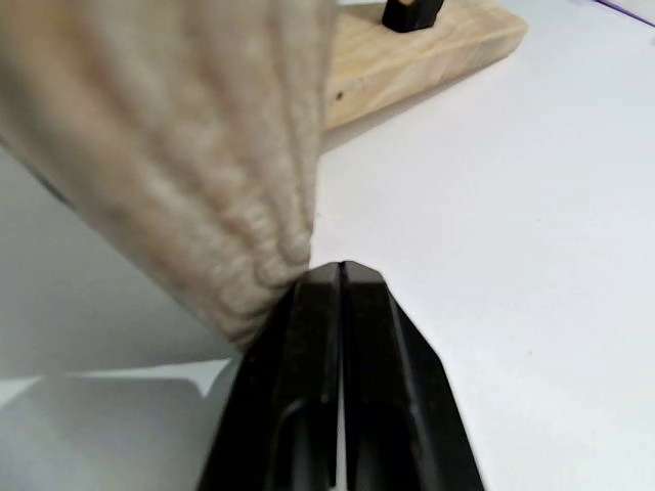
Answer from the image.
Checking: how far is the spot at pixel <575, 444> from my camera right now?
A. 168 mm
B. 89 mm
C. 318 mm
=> B.
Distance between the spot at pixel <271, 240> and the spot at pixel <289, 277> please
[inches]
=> 0.5 in.
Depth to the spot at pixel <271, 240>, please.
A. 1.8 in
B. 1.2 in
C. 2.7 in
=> C.
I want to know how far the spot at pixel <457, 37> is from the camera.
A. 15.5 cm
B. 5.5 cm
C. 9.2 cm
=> A.
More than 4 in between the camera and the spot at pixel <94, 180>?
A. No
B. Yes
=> A.
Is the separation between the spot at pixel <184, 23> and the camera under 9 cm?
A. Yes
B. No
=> A.
